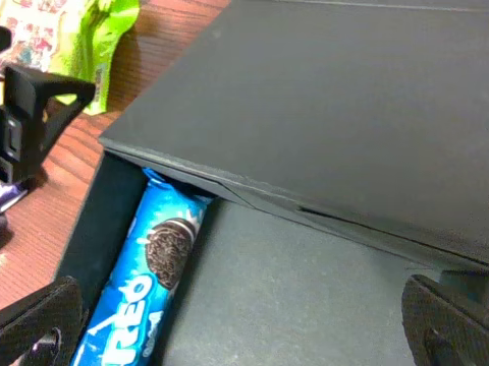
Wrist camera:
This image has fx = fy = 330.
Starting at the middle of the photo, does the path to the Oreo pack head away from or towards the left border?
towards
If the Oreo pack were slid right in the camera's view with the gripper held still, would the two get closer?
yes
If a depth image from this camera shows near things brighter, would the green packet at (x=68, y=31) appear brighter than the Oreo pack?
no
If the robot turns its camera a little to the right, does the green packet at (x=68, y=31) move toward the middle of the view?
no
